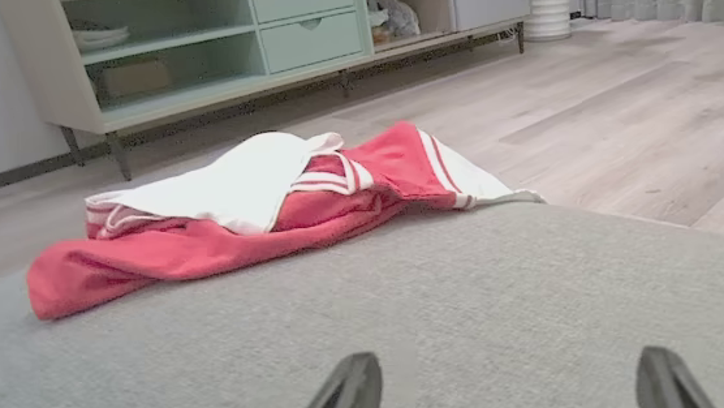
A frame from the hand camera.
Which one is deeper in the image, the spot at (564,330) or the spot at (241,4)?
spot at (241,4)
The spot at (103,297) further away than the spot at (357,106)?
no
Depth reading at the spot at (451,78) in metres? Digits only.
2.75
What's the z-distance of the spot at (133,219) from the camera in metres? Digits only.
0.45
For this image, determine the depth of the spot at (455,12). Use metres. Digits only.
2.73
